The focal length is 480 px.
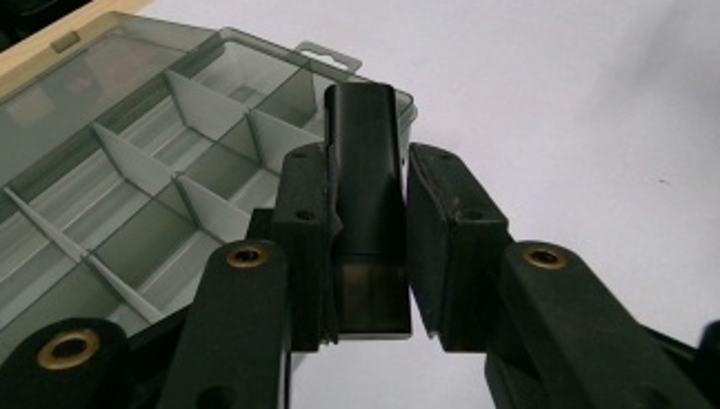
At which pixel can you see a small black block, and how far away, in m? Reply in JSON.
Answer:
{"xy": [367, 203], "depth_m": 0.097}

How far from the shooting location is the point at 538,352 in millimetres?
63

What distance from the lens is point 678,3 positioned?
34.3 cm

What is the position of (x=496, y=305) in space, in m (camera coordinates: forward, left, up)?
(0.080, -0.022, -0.016)

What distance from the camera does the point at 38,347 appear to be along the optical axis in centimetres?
5.8

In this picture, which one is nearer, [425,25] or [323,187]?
[323,187]

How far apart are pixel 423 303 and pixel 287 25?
0.997 feet

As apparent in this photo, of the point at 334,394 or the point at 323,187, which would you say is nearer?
the point at 323,187

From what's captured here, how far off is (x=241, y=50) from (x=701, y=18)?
1.008 feet

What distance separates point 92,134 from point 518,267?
0.746 ft

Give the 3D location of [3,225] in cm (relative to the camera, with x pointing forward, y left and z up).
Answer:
(21.2, 16.4, -1.0)

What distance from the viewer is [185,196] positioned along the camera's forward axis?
21.3 centimetres

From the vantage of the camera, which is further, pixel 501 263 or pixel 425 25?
pixel 425 25

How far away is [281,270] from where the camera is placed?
0.07 meters

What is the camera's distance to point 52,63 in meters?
0.33

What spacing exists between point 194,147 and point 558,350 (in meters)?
0.25

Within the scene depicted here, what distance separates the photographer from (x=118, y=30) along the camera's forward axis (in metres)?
0.34

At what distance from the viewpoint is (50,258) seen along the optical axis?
0.740 feet
